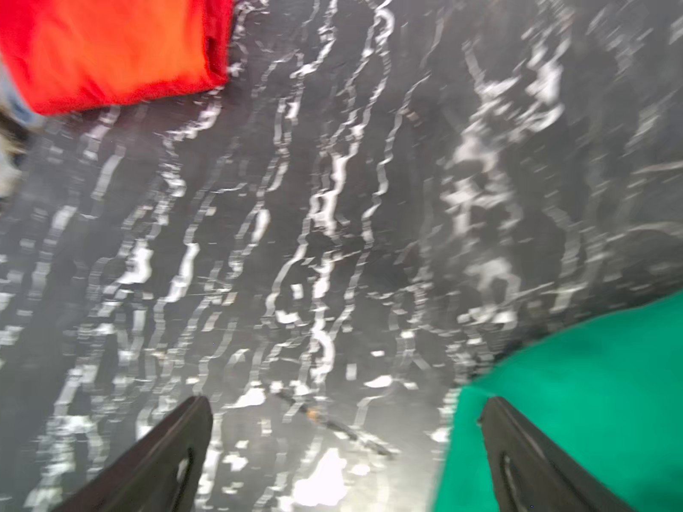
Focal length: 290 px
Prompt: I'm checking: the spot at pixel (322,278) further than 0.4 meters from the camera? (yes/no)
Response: No.

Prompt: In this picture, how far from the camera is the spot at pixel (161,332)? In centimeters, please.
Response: Looks like 25.4 centimeters.

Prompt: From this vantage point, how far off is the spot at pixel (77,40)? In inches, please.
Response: The camera is 10.9 inches from the spot at pixel (77,40).

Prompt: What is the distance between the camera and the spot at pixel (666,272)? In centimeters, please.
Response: Around 16.3 centimeters.

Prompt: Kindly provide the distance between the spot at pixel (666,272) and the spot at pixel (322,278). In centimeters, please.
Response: Roughly 21.4 centimeters.

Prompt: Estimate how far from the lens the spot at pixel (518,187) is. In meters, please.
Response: Close to 0.193 meters.

